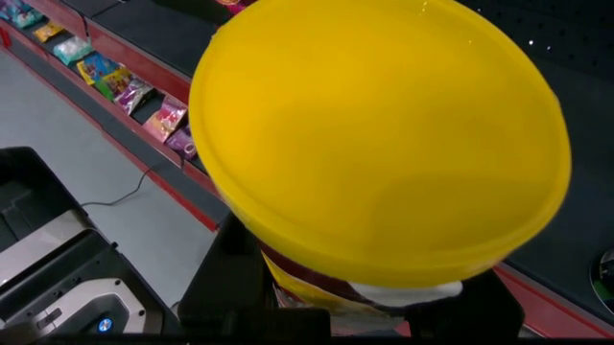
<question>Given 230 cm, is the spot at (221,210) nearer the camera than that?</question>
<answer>yep</answer>
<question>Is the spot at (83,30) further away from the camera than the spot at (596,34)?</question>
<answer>yep</answer>
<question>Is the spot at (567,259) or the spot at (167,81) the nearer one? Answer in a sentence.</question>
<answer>Between the spot at (567,259) and the spot at (167,81), the one that comes first in depth is the spot at (567,259).</answer>
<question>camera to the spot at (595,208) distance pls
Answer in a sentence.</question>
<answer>The depth at the spot at (595,208) is 28.6 cm.</answer>
